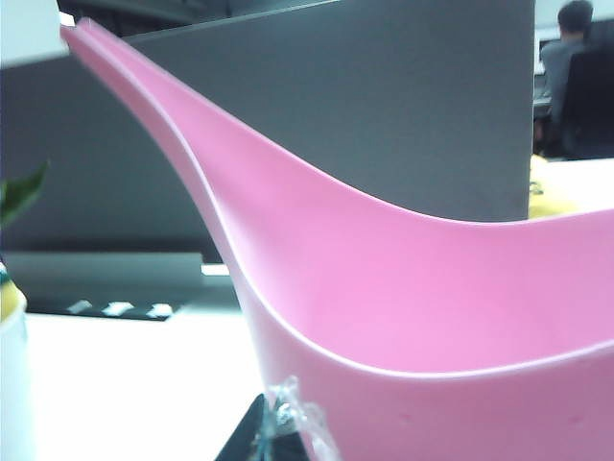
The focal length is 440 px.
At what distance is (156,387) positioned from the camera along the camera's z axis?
41.2 cm

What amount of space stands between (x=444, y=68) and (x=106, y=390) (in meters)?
0.45

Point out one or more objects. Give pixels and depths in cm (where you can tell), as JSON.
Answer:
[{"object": "pot", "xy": [11, 384], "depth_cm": 27.2}, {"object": "can", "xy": [404, 289]}]

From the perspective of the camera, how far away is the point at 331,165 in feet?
1.61

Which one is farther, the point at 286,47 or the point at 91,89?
the point at 91,89

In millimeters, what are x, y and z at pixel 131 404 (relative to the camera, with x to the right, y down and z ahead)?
(-161, 156, 391)

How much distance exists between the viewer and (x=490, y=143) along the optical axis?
1.438 feet

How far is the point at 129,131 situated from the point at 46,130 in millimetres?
145

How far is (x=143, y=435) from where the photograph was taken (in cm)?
35.3

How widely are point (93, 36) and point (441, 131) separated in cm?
33.7

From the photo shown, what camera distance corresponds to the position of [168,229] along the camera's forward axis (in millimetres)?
643

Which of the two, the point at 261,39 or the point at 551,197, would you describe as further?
the point at 551,197

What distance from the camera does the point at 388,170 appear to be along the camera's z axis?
0.47 metres

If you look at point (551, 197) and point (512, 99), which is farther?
point (551, 197)

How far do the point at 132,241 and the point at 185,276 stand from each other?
122 millimetres

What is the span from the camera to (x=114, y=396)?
0.41 metres

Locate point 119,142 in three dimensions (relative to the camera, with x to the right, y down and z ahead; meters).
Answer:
(-0.273, -0.122, 0.621)

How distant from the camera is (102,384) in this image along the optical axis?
1.392ft
